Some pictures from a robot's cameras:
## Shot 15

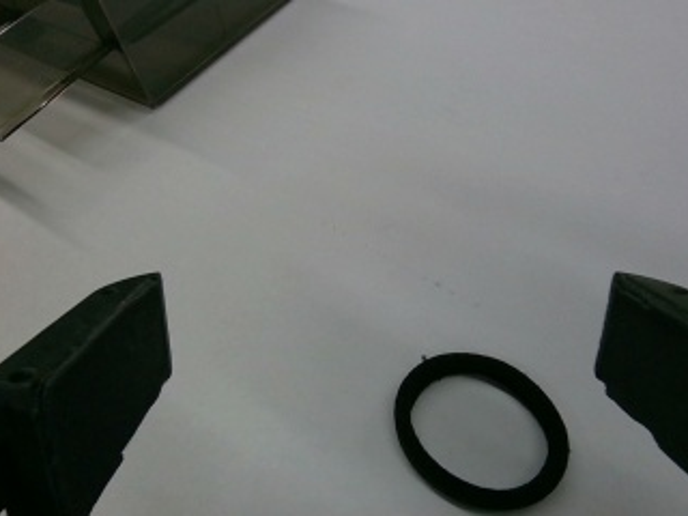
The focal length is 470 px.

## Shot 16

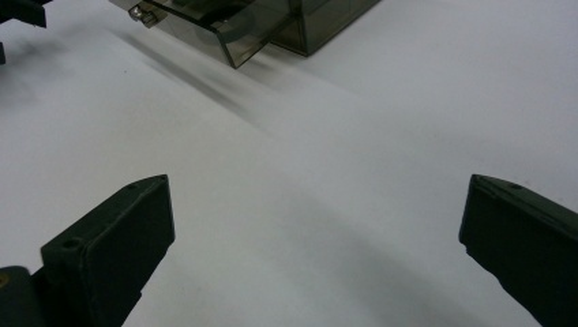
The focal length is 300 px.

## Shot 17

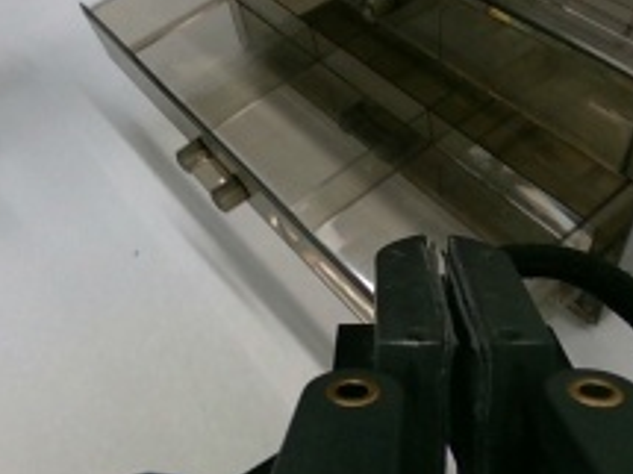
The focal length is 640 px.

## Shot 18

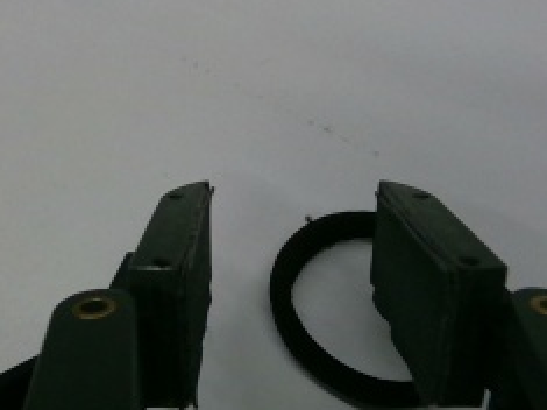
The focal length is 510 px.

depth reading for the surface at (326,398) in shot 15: 14.8 cm
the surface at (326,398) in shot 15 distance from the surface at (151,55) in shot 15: 18.6 cm
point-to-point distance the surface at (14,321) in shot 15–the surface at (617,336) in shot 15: 20.0 cm
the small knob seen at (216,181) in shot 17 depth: 22.4 cm
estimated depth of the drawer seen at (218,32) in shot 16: 18.2 cm
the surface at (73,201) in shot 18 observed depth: 13.6 cm
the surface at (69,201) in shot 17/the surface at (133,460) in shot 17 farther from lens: the surface at (69,201) in shot 17
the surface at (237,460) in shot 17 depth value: 21.3 cm
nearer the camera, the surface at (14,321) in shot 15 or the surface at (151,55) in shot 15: the surface at (14,321) in shot 15
